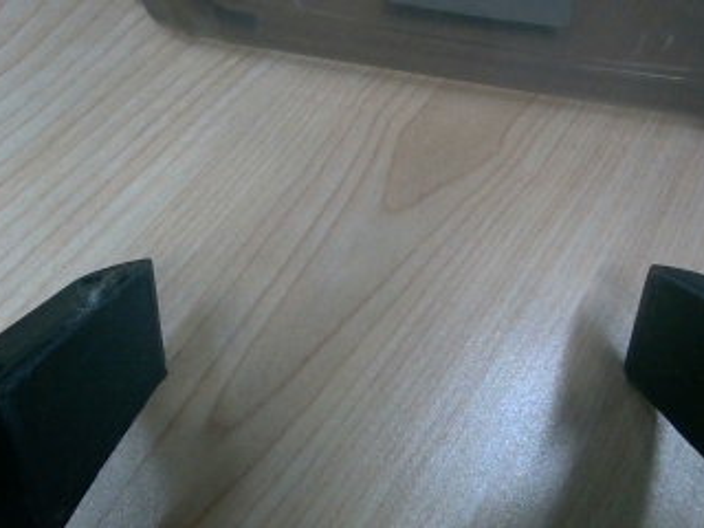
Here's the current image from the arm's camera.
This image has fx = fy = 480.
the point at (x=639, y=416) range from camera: 0.09 metres
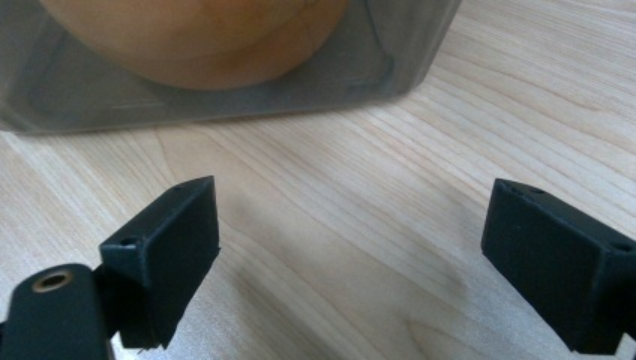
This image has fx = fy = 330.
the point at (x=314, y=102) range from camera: 0.15 metres
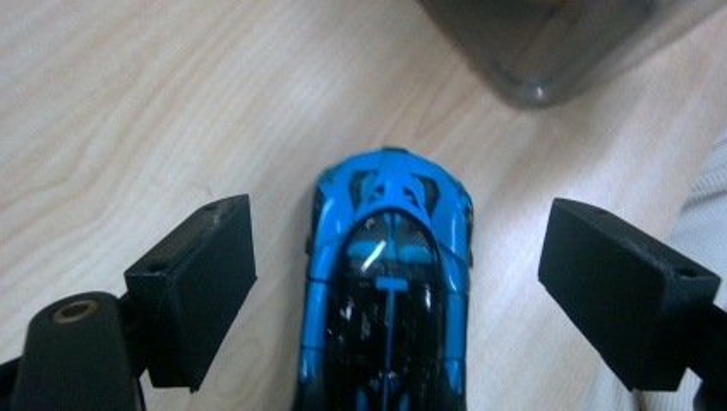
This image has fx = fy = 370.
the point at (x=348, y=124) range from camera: 0.19 metres
